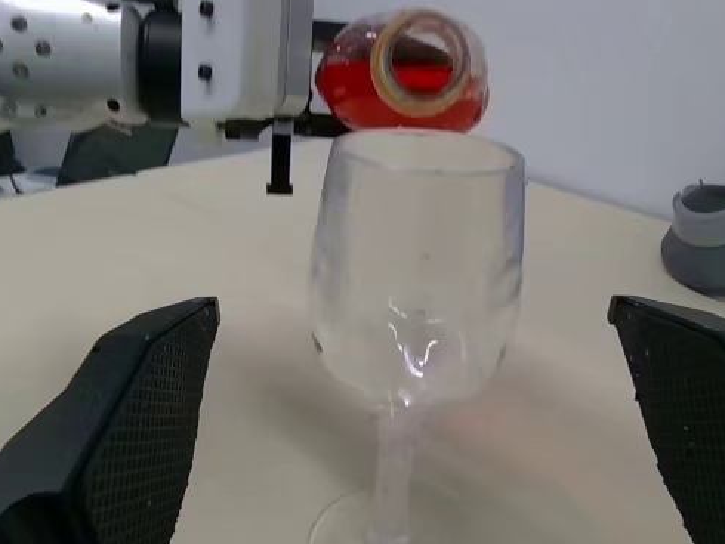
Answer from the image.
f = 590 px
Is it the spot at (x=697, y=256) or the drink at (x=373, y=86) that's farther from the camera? spot at (x=697, y=256)
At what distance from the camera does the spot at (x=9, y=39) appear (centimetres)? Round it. 21
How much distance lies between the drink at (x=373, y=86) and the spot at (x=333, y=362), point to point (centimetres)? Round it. 10
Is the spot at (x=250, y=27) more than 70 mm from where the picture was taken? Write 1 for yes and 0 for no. 1
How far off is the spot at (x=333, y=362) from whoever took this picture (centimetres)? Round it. 20
